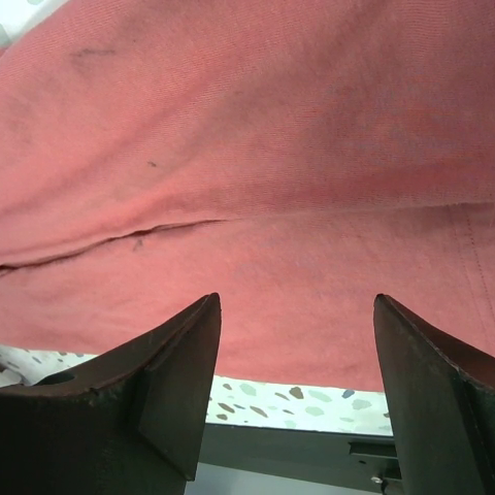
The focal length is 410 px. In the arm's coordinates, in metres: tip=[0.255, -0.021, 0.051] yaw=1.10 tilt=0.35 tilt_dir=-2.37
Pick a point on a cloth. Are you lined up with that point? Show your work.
Cloth: at (293, 159)
Spot straight below the gripper: (329, 229)
Offset right in the picture ≈ -0.015 m
Offset up in the picture ≈ 0.033 m
Picture right, in the arm's axes = (cos(yaw), sin(yaw)) = (cos(1.10), sin(1.10)) = (0.454, 0.891)
Picture up, in the arm's axes = (-sin(yaw), cos(yaw)) = (-0.891, 0.454)
Move = offset right * picture right + offset up * picture up = -0.015 * (0.454, 0.891) + 0.033 * (-0.891, 0.454) = (-0.036, 0.002) m
Target = tip + move = (0.255, -0.021) + (-0.036, 0.002) = (0.219, -0.019) m
Distance to move = sqrt((-0.036)^2 + 0.002^2) = 0.036 m
Lined up (within 0.02 m)? 0.036 >= 0.02, so no
